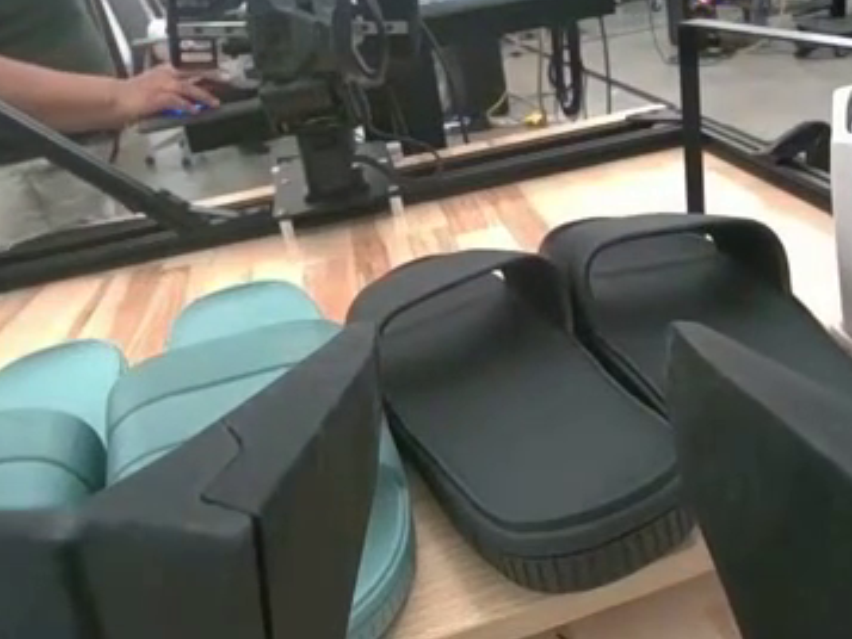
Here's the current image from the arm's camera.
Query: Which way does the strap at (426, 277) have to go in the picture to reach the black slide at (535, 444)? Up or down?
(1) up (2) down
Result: 2
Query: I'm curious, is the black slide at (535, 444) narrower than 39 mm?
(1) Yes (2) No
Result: 2
